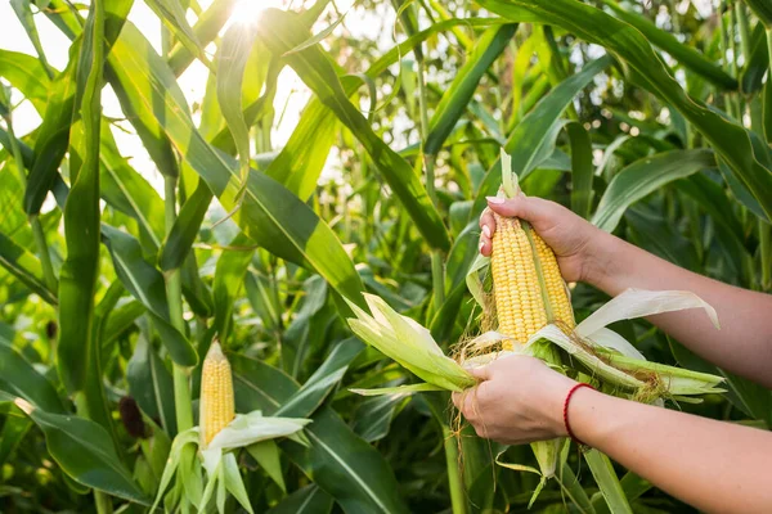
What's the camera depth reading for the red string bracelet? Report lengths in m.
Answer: 1.17 metres
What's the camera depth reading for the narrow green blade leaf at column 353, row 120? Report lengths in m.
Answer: 1.53 metres
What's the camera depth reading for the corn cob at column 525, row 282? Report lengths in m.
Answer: 1.28 metres
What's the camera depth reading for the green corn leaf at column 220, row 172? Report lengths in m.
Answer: 1.52 metres
